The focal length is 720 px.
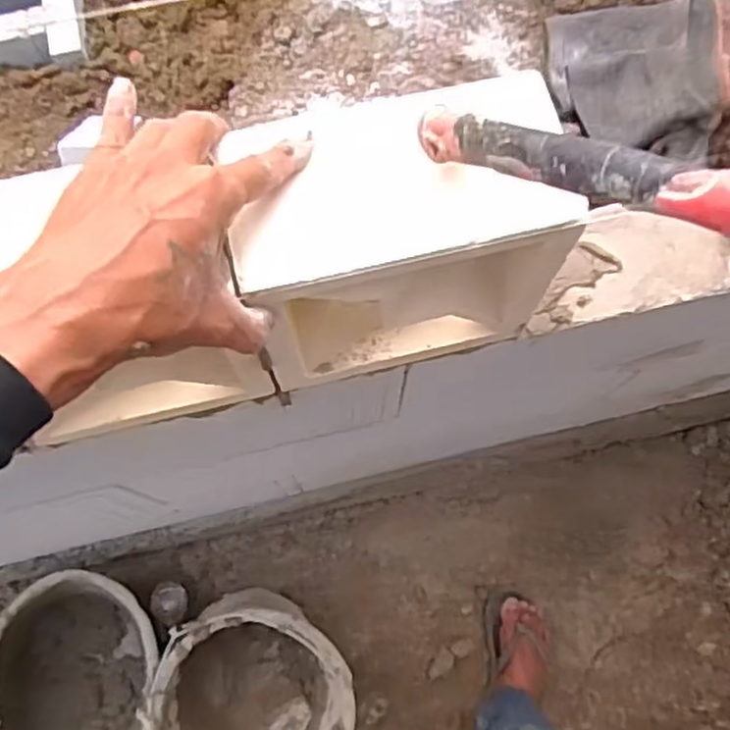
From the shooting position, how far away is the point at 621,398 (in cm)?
107.8

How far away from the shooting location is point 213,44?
1.565 metres

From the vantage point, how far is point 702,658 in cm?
133.0

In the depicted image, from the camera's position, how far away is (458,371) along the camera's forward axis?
3.502 feet

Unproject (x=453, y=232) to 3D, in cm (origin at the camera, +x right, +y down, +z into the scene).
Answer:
(4.9, -7.4, 39.8)

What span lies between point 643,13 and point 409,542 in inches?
42.66

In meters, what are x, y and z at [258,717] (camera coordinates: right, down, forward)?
(-0.173, 0.572, 1.160)

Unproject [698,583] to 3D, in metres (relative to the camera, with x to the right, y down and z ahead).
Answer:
(0.613, 0.402, 1.317)

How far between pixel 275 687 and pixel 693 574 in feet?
2.548

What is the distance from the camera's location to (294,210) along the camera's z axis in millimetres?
403

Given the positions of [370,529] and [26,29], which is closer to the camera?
[370,529]

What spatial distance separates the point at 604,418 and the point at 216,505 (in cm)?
61.6

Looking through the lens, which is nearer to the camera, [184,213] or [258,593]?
[184,213]

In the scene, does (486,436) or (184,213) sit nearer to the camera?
(184,213)

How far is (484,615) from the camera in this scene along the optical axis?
1248 millimetres

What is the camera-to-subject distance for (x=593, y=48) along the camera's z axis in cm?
136.8

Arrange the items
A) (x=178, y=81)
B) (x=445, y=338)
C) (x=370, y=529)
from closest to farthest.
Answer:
1. (x=445, y=338)
2. (x=370, y=529)
3. (x=178, y=81)

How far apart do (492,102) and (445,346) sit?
202 millimetres

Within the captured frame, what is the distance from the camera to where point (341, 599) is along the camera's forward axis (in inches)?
47.99

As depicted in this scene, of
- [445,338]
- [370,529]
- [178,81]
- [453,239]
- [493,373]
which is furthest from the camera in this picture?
[178,81]

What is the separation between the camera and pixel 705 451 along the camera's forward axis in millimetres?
1266

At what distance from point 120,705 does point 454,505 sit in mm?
617

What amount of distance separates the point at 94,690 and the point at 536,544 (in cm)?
77.4
